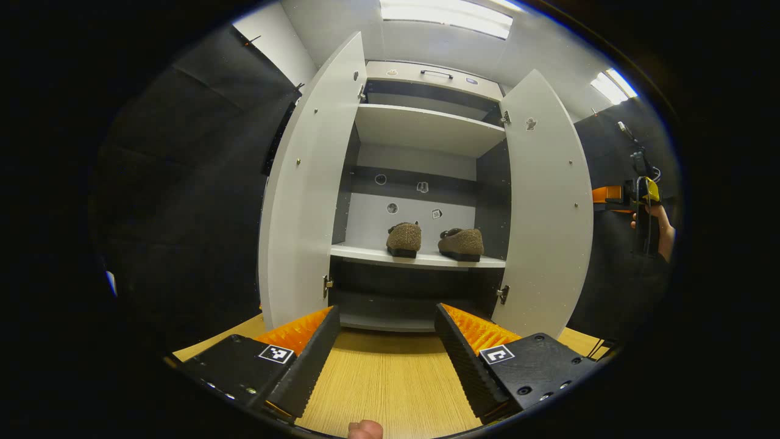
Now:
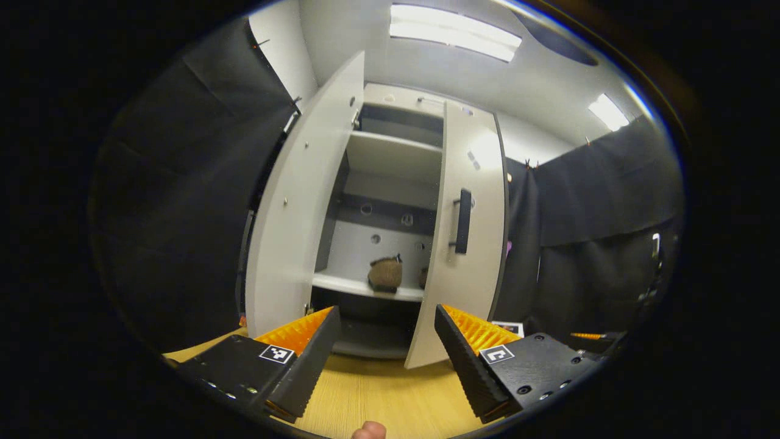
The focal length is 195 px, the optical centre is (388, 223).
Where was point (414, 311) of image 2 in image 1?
[434, 281]
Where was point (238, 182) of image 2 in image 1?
[251, 167]
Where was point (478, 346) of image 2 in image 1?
on the gripper
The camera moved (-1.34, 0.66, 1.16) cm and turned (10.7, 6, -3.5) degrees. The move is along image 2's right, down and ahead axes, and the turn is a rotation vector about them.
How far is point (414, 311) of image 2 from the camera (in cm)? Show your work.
In image 1: (434, 281)
Lens distortion: too large to triangulate
Depth by eye ≈ 60.9 cm
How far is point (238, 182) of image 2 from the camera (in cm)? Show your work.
In image 1: (251, 167)
Lens distortion: too large to triangulate
Depth by eye ≈ 59.9 cm
